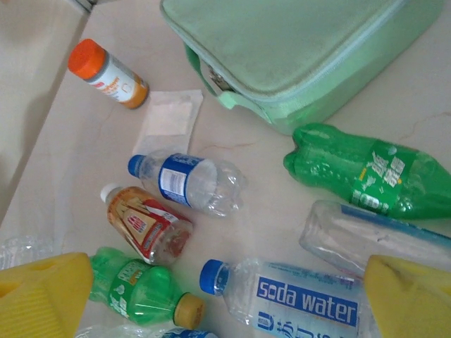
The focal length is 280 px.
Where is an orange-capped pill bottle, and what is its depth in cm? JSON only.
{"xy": [89, 63], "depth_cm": 35.5}
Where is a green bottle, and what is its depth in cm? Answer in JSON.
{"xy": [395, 181], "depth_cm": 20.4}
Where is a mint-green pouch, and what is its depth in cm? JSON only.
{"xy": [289, 60], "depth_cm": 23.8}
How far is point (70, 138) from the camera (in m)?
0.503
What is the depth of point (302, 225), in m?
0.281
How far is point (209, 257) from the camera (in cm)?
31.5
